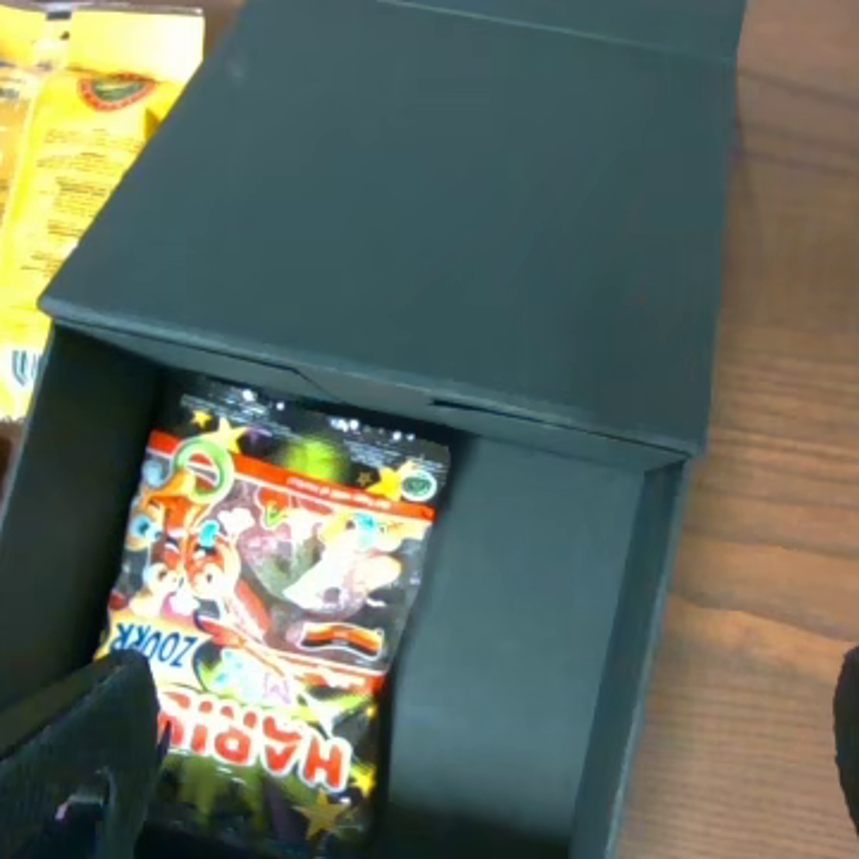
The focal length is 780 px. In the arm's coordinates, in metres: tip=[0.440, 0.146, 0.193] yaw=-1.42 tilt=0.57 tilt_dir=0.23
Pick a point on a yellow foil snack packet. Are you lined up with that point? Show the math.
Yellow foil snack packet: at (53, 82)
Spot straight below the gripper: (513, 591)
Offset right in the image: about -0.176 m
Offset up in the image: about 0.191 m
Image right, in the arm's axes = (cos(yaw), sin(yaw)) = (cos(-1.42), sin(-1.42)) = (0.150, -0.989)
Image up, in the arm's axes = (-sin(yaw), cos(yaw)) = (0.989, 0.150)
Move = offset right * image right + offset up * image up = -0.176 * (0.150, -0.989) + 0.191 * (0.989, 0.150) = (0.162, 0.203) m
New position = tip + move = (0.440, 0.146) + (0.162, 0.203) = (0.602, 0.349) m
Length of the move = sqrt(0.162^2 + 0.203^2) = 0.260 m
Lined up (within 0.02 m)? 0.260 >= 0.02, so no
